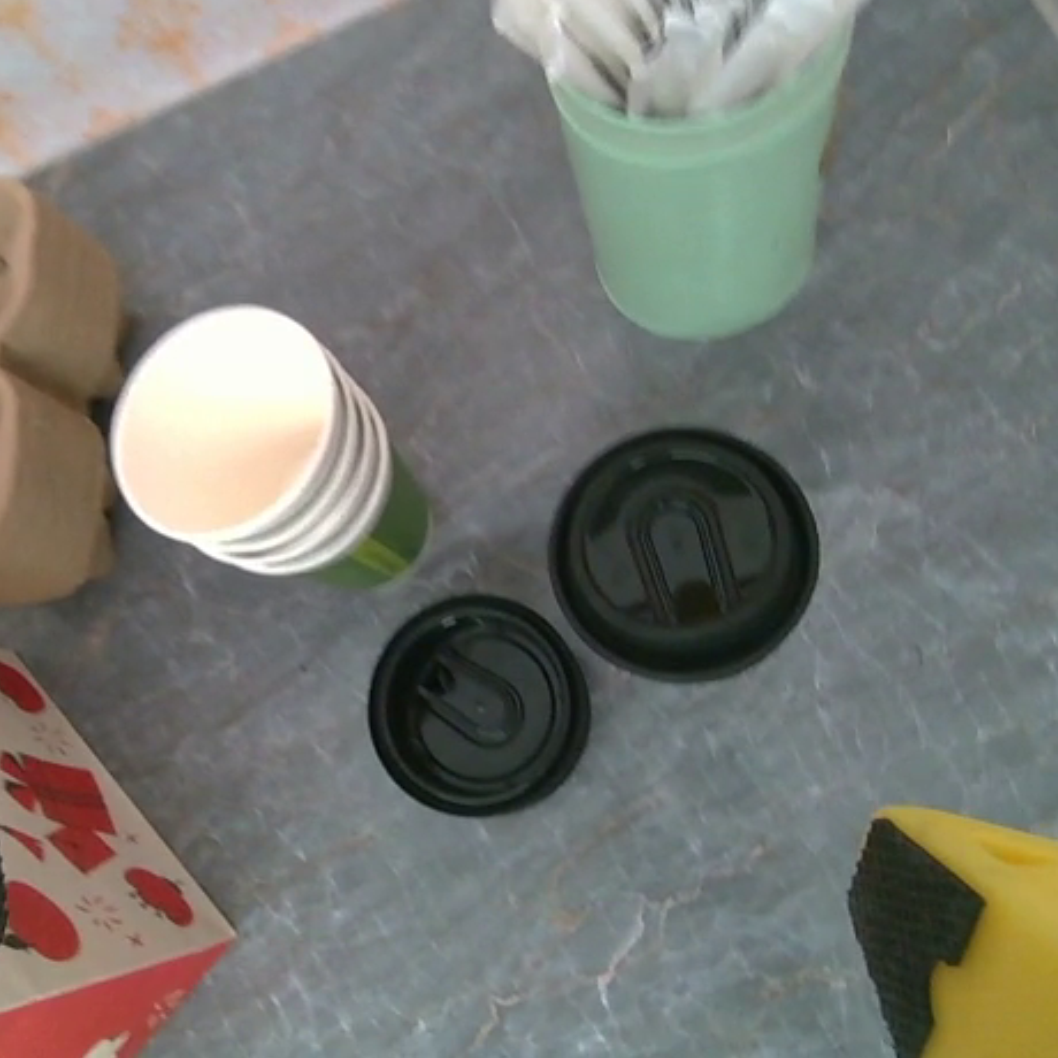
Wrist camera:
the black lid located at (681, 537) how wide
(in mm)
My estimate is 87 mm.

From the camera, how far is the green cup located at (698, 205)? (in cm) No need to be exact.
That's 34 cm.

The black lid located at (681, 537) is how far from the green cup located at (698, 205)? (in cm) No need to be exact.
13 cm or so.

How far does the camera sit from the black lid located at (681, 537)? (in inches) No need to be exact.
Depth: 12 in.

